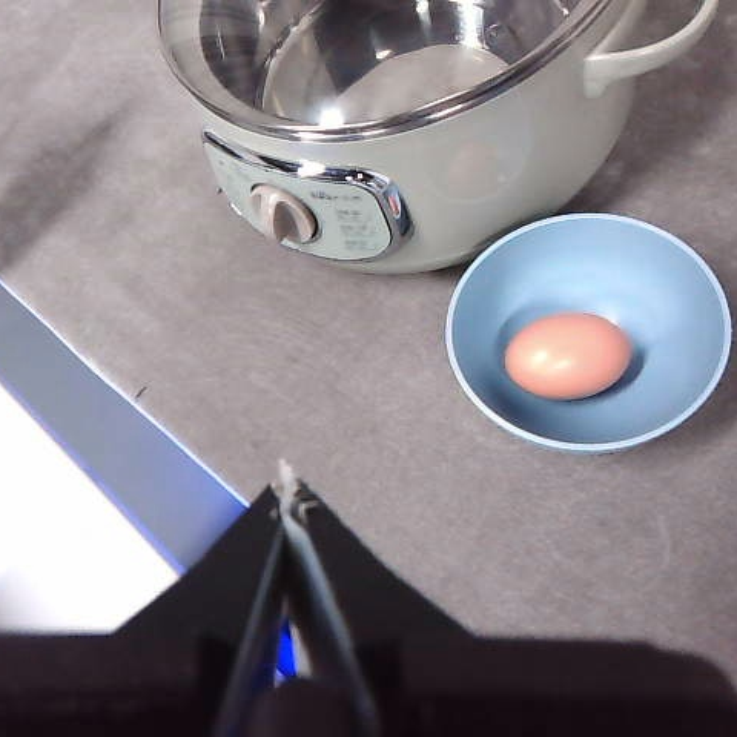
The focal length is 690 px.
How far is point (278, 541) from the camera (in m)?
0.108
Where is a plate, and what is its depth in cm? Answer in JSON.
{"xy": [676, 399], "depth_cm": 30.6}
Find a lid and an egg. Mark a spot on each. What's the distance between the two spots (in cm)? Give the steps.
Lid: pixel (401, 46), depth ≈ 47.5 cm
Egg: pixel (568, 353), depth ≈ 33.3 cm
Difference in the image plane ≈ 22.0 cm
Depth difference = 47.5 - 33.3 = 14.2 cm
Straight-line distance = √(difference in the image plane² + depth difference²) = √(22.0² + 14.2²) = 26.2 cm
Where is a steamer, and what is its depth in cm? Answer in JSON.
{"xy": [401, 152], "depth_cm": 31.0}
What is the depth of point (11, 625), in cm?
41.5
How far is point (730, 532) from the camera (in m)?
0.319
